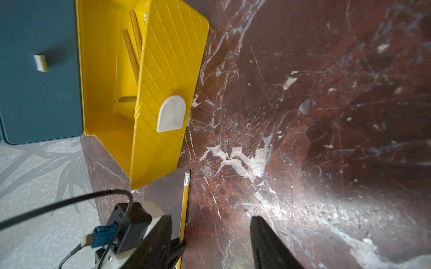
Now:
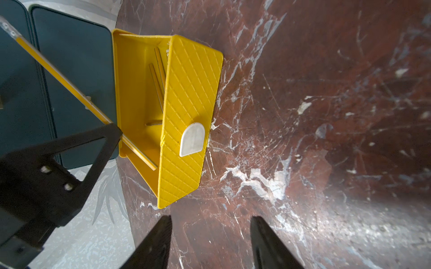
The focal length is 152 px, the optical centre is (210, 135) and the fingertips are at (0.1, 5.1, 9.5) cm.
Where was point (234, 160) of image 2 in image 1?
[215, 139]
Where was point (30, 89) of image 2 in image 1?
out of view
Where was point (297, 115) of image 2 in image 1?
[282, 91]
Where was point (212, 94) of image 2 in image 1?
[195, 67]
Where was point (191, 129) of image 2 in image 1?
[171, 101]
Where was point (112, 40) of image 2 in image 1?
out of view
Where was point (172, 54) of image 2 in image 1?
[152, 6]
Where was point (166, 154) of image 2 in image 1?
[141, 128]
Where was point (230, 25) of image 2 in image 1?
out of view
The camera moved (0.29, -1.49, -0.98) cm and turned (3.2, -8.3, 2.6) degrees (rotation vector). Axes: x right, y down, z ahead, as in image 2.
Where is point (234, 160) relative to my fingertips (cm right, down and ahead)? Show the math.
Same point in image 1: (215, 139)
Lens distortion: small, but non-square pixels can throw off triangulation
Estimated depth ≈ 18.3 cm
Right of the camera = (x − centre x) × depth / focal length = (234 − 210) × 18.3 / 152 = 2.9 cm
Down from the camera = (y − centre y) × depth / focal length = (160 − 135) × 18.3 / 152 = 3.0 cm
From the fingertips = (right, down, depth) − fingertips = (2.9, 3.0, 18.3) − (0.1, 5.1, 9.5) = (2.8, -2.1, 8.8) cm
Between the fingers? no
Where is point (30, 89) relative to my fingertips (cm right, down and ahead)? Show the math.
Same point in image 1: out of view, so can't triangulate
Estimated depth ≈ 17.7 cm
Right of the camera ≈ -21.0 cm
Down from the camera ≈ -5.0 cm
From the fingertips = (right, down, depth) − fingertips = (-21.0, -5.0, 17.7) − (0.1, 5.1, 9.5) = (-21.1, -10.1, 8.2) cm
Between the fingers? no
